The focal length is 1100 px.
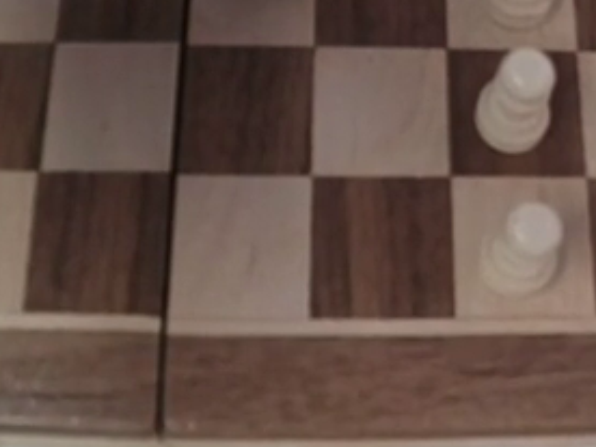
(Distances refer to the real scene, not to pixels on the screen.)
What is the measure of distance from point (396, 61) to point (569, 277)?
61 mm

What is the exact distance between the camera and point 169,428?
0.219 m

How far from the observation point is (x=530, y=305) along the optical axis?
223 millimetres

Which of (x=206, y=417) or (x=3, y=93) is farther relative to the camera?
(x=3, y=93)

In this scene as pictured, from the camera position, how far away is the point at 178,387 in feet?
0.724

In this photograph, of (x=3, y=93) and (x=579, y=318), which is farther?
(x=3, y=93)

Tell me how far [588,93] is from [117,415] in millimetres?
122

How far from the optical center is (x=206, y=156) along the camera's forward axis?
235mm

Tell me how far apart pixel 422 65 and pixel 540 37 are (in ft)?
0.093

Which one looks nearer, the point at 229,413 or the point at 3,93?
the point at 229,413

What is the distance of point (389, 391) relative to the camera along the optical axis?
219 mm

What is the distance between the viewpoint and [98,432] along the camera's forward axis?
21.9 centimetres

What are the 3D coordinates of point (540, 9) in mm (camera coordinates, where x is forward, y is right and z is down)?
(235, 53, -47)

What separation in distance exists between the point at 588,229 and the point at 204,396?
0.087 m

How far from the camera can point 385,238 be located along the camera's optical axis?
9.00 inches

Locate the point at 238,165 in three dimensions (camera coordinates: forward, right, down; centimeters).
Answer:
(23.5, -1.3, -1.2)

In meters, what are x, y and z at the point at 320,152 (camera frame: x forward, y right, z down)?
(0.235, 0.005, -0.015)

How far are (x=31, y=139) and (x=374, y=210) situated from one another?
0.076 metres

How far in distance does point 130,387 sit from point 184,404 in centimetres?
1.1

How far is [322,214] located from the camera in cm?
23.0

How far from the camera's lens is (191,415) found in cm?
21.9
